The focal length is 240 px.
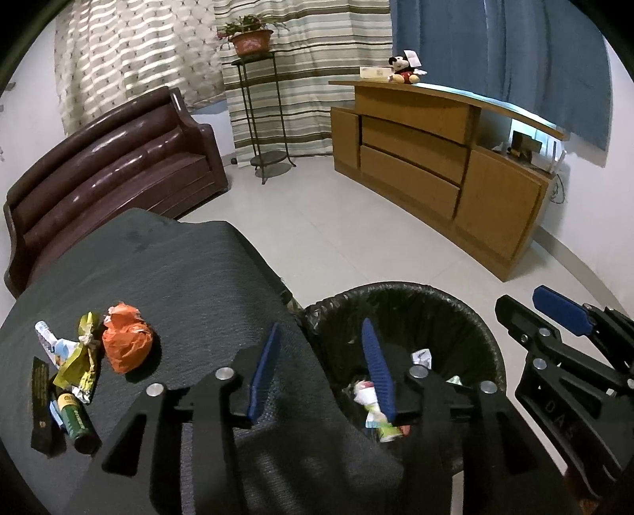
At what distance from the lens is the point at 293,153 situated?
1.765 meters

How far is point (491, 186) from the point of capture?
0.675m

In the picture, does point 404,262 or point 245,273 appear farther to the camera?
point 404,262

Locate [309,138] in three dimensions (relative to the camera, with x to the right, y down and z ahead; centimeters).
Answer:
(-8.8, -99.6, 170.2)

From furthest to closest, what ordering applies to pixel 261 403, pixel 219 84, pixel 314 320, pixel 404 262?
pixel 219 84
pixel 404 262
pixel 314 320
pixel 261 403

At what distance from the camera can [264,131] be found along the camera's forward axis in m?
1.616

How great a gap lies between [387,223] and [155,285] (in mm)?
1098

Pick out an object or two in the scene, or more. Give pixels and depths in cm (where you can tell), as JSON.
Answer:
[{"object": "black strip", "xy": [41, 403]}, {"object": "plush toy", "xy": [403, 69], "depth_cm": 84.1}, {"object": "metal plant stand", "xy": [270, 158], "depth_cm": 160.1}, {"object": "orange crumpled bag", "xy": [126, 342], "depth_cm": 11.4}, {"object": "yellow wrapper", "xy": [79, 364]}, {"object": "brown sofa", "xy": [111, 170]}]

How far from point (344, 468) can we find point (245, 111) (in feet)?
6.505

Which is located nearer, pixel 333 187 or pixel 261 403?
pixel 261 403

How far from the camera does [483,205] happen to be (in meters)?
0.744

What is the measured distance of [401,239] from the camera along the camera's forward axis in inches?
41.55

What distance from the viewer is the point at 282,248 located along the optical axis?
1.090 meters

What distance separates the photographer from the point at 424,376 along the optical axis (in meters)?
0.071

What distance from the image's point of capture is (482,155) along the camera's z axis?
2.121 ft

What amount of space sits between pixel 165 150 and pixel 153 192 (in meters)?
0.477

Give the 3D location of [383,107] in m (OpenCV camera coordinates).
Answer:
(0.285, -0.720, 0.905)

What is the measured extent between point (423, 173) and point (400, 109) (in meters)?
0.302
